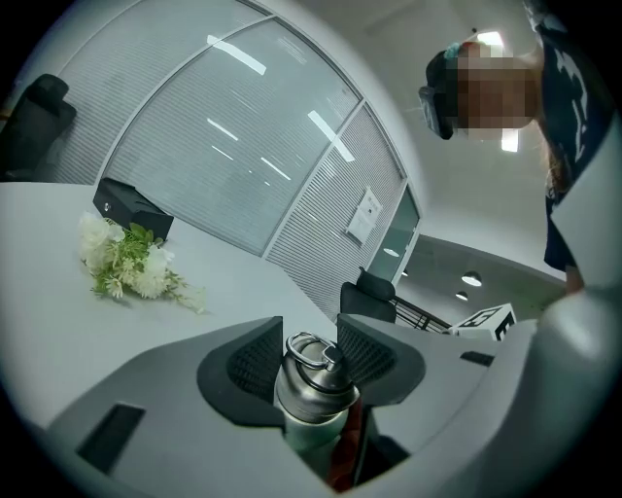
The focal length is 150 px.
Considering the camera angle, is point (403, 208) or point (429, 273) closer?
point (403, 208)

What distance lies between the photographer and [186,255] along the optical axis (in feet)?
1.136

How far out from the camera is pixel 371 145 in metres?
1.136

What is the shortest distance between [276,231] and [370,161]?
1.066 metres

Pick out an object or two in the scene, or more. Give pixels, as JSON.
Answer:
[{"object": "cloth", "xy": [349, 449]}, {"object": "steel drink bottle", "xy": [311, 393]}, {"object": "black box", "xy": [132, 210]}]

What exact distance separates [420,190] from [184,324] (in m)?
2.639

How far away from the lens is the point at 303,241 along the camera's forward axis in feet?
3.393

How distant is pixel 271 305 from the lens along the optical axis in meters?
0.385

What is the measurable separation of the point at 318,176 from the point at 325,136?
306 millimetres

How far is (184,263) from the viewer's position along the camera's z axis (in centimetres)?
30.8

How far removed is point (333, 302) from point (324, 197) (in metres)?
0.994

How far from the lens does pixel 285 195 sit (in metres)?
0.877

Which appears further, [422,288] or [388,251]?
[422,288]

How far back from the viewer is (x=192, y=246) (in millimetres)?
428

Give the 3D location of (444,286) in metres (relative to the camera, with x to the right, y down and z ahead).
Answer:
(3.327, 0.973, 2.795)

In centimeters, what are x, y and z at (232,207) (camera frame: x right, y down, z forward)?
(-42.0, -21.6, 73.7)

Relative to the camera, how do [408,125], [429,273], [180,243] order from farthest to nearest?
[429,273], [408,125], [180,243]

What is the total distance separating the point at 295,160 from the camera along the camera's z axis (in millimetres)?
846
